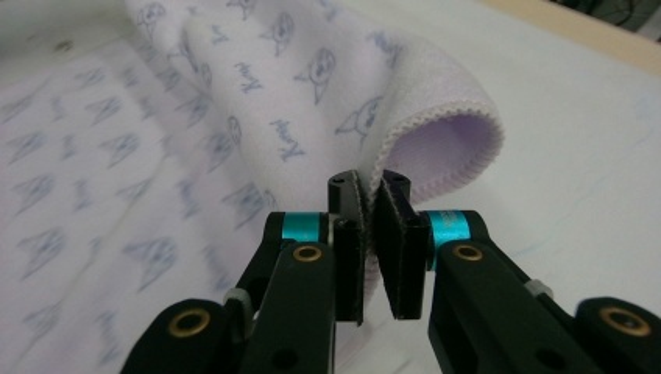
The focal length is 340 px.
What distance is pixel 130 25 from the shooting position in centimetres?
35.4

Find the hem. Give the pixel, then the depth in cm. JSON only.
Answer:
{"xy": [457, 109], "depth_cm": 10.1}

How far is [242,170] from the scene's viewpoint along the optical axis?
0.742 ft

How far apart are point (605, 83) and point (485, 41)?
0.092m

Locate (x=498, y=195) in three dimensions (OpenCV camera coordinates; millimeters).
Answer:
(98, 5, 198)

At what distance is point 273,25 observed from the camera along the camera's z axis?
0.211 meters

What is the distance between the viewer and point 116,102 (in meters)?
0.283

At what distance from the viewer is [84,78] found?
0.307 m

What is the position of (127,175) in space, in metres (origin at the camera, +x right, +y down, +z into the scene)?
(-0.141, -0.008, 0.234)

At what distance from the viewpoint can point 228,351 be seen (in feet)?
0.183

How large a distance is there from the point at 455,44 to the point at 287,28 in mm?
155

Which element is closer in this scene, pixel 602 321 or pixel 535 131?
pixel 602 321

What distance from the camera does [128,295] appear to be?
18.4 cm

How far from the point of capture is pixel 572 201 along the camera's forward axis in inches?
7.52

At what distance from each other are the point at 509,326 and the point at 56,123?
1.127 feet

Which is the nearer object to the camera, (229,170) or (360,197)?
(360,197)

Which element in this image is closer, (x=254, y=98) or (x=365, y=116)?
(x=365, y=116)

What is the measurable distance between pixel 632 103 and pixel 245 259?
27.3cm
